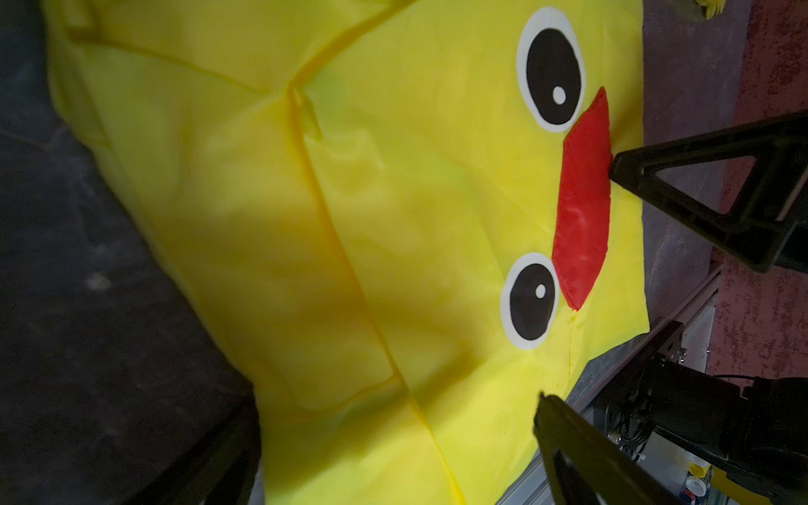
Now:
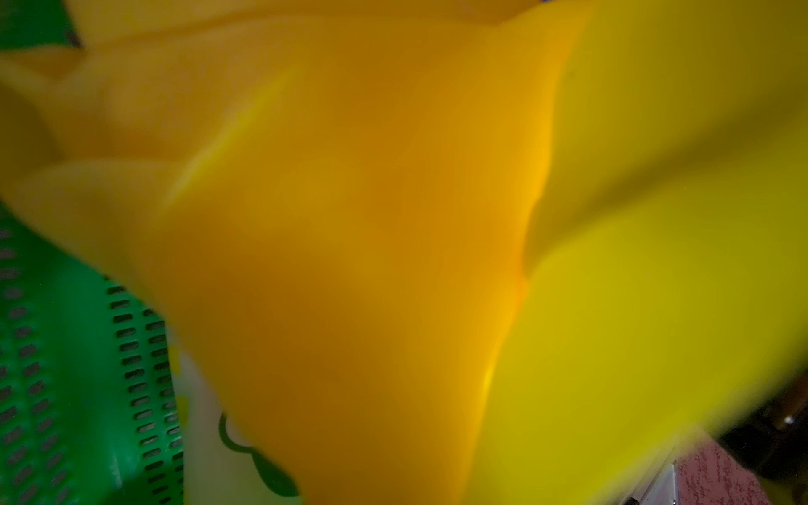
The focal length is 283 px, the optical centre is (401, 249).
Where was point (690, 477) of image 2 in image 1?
[732, 323]
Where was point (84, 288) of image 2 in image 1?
out of view
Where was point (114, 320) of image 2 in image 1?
out of view
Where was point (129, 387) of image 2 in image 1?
out of view
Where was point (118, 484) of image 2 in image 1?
out of view
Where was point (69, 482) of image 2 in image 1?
out of view
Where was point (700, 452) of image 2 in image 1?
[753, 290]
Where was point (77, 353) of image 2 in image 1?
out of view
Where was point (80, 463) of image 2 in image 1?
out of view
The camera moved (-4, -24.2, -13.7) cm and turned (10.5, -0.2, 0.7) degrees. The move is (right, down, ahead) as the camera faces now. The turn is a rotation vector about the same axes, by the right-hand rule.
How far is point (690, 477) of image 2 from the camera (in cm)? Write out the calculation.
Same point in image 1: (732, 323)
Lens distortion: small, but non-square pixels can throw off triangulation
Depth by eye ≈ 56.9 cm
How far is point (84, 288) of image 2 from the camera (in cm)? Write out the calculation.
Same point in image 1: out of view, so can't triangulate
Depth by eye ≈ 13.0 cm
